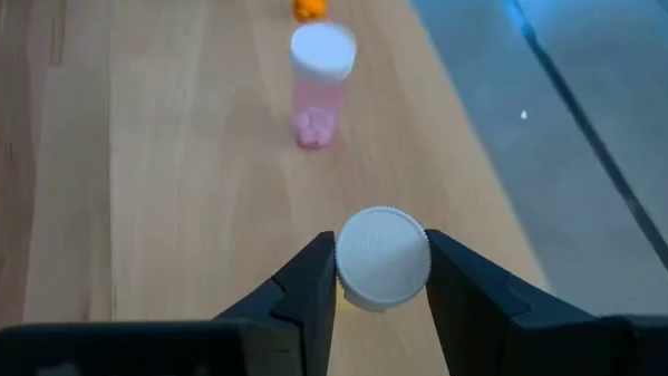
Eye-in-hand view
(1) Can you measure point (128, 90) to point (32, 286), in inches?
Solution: 7.6 in
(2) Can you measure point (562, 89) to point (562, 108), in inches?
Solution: 4.8 in
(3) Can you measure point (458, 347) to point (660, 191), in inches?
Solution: 76.4 in
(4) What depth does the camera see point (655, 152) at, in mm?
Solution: 1550 mm
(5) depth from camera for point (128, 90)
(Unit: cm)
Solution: 19.5 cm
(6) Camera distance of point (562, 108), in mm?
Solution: 1598 mm
